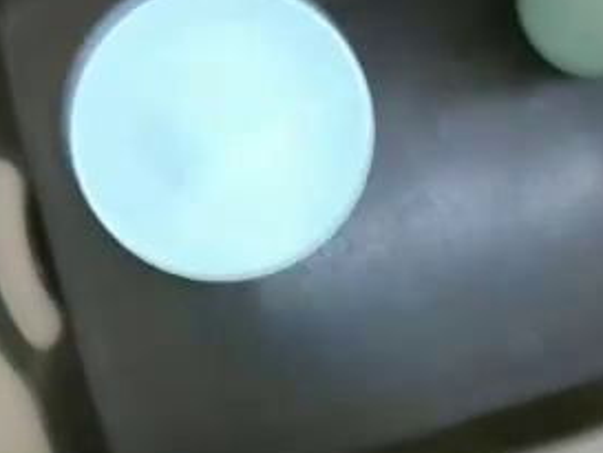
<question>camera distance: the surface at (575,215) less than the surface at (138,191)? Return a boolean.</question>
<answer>False</answer>
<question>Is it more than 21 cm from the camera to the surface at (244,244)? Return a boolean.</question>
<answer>True</answer>
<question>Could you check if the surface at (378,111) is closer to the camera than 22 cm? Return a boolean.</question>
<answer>False</answer>
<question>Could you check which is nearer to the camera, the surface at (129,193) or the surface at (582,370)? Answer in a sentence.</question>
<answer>The closer one is the surface at (129,193).</answer>
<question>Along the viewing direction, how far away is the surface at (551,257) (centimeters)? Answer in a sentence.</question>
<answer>That's 37.9 cm.</answer>
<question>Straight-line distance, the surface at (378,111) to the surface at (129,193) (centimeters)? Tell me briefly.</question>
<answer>Straight line: 12.3 cm.</answer>
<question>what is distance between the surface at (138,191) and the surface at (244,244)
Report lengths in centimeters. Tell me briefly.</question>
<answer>About 4.6 cm, straight-line.</answer>
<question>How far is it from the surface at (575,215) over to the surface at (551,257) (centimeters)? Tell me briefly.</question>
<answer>Roughly 2.5 cm in a straight line.</answer>
